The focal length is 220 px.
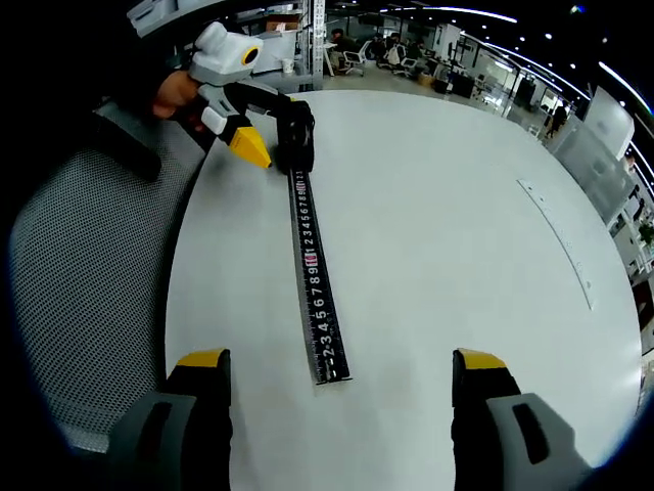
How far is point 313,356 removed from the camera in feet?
0.507

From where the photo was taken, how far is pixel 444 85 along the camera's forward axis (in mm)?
2893

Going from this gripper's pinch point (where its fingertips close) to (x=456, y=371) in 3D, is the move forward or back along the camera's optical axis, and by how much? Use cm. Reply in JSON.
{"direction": "back", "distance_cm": 4.2}

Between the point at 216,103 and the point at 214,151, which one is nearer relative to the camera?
the point at 216,103

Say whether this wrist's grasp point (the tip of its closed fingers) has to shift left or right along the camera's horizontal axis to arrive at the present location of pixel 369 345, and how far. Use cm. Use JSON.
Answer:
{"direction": "right", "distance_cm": 2.4}

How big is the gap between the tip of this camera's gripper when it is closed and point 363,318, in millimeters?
51

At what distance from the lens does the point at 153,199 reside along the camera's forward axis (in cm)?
20.8

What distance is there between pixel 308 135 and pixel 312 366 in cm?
24.5

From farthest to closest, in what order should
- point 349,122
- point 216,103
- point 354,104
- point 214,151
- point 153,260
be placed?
1. point 354,104
2. point 349,122
3. point 214,151
4. point 153,260
5. point 216,103

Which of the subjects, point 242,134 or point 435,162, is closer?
point 242,134

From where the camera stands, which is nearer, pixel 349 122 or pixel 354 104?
pixel 349 122

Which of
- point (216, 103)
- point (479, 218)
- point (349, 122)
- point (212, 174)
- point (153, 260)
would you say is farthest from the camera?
point (349, 122)

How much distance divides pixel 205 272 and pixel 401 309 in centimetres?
19.0

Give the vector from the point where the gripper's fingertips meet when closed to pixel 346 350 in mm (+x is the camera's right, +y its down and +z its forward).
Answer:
(5, 17, 33)

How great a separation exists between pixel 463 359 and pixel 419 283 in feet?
0.366

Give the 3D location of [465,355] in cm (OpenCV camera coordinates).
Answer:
(6.5, 5.2, 8.4)

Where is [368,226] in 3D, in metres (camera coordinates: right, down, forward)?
(0.035, -0.025, 0.225)

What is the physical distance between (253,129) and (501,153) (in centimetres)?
53.1

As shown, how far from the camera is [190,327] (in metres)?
0.159

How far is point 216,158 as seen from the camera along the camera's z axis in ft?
0.991

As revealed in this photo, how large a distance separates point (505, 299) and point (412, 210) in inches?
6.00

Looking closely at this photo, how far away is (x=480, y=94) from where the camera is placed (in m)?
3.029

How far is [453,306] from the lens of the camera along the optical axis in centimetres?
17.8

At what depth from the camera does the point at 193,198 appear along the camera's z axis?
9.77 inches

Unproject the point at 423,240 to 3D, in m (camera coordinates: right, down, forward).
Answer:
(0.094, -0.010, 0.217)

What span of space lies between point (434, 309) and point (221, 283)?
200 millimetres

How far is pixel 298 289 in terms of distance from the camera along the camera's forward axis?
185 mm
